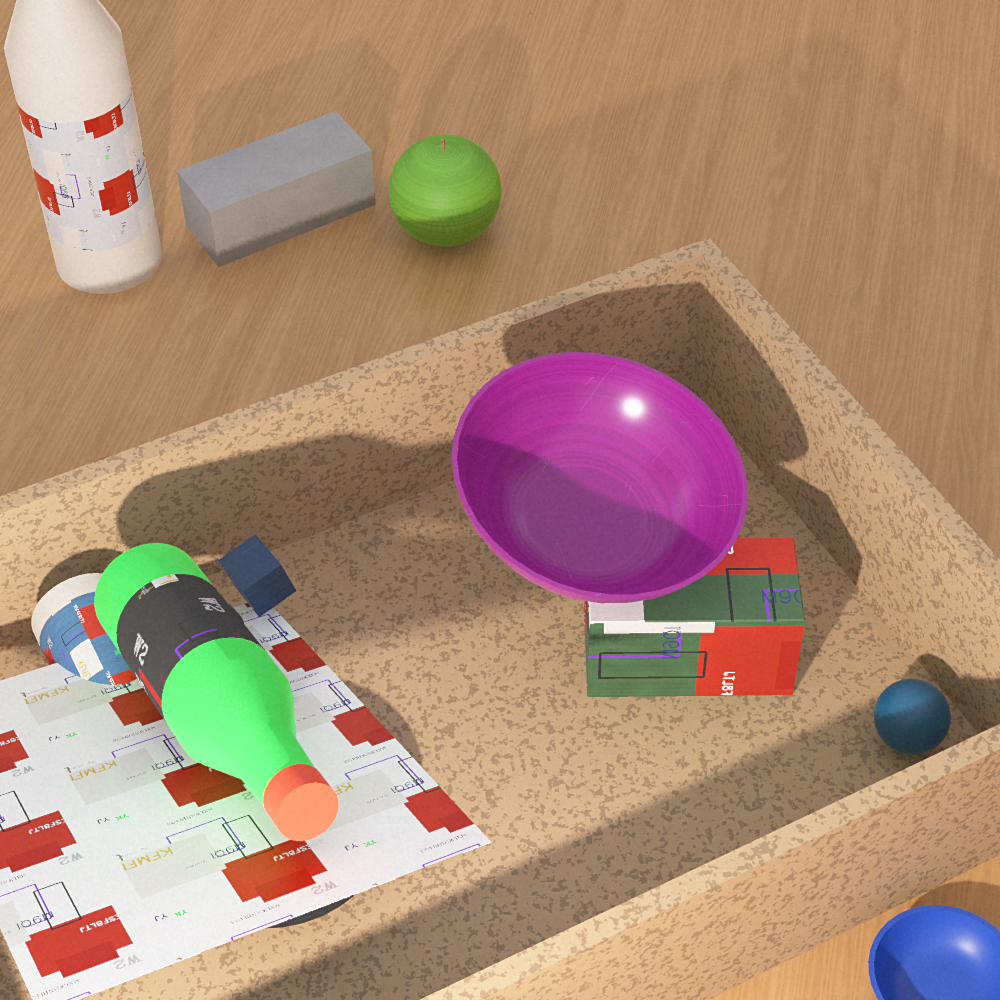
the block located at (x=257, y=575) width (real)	0.027 m.
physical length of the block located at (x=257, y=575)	0.039 m.
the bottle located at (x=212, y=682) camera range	0.936 m.
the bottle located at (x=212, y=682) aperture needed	0.058 m.
